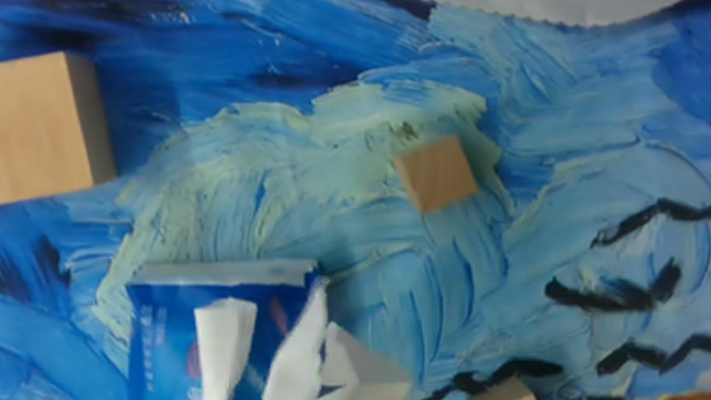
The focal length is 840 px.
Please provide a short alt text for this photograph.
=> Wooden blocks and a packet with crumpled white material lie on a painterly printed scene.
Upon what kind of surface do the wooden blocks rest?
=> A painted surface with visible brushstrokes
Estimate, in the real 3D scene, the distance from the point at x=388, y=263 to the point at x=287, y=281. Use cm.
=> Approximately 6.3 cm.
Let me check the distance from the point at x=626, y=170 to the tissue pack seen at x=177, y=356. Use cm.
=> It comes to 24.8 cm.
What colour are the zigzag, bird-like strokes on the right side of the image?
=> Black
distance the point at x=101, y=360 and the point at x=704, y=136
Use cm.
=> roughly 33.3 cm
